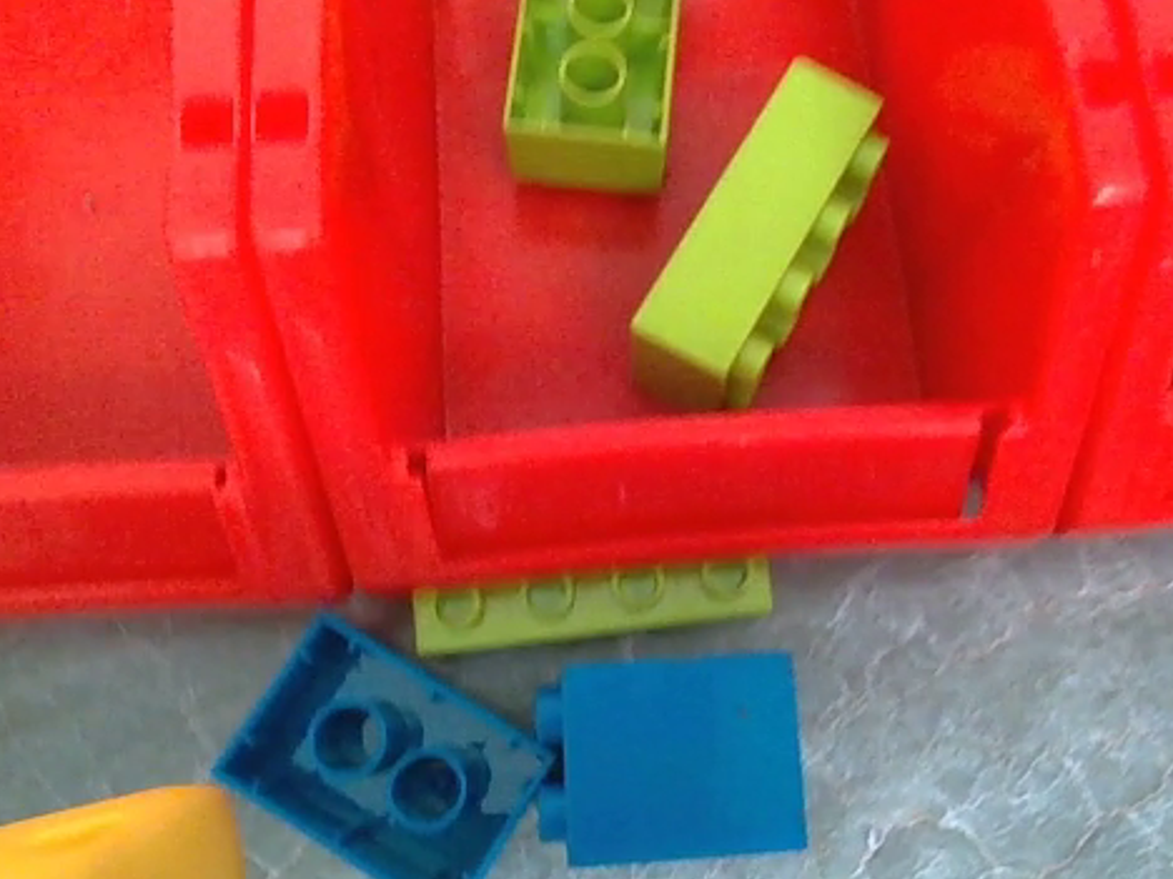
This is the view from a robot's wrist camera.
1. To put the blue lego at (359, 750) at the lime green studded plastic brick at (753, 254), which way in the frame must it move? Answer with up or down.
up
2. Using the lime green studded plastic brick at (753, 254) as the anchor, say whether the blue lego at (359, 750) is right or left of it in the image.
left
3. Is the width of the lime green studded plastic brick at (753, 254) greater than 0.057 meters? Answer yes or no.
no
